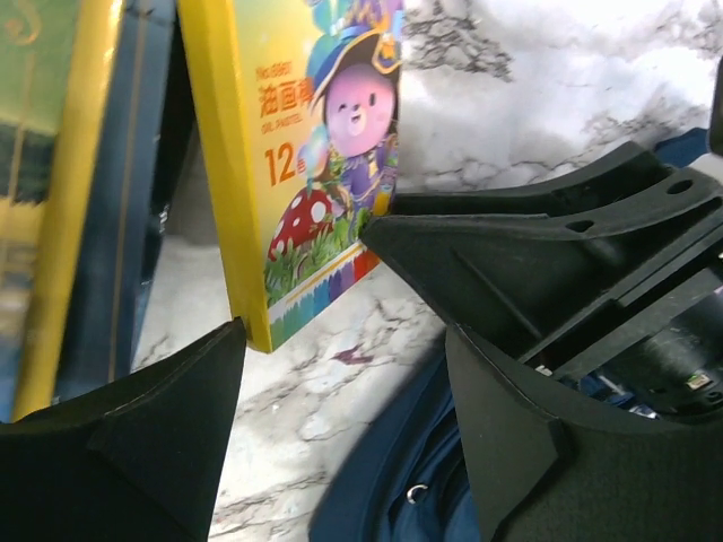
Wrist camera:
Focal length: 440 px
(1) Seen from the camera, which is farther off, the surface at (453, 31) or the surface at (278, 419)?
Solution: surface at (278, 419)
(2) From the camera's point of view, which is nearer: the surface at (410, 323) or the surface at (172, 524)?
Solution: surface at (172, 524)
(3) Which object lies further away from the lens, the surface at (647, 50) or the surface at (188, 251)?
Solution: surface at (647, 50)
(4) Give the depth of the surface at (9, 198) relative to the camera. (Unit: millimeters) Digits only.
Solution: 92
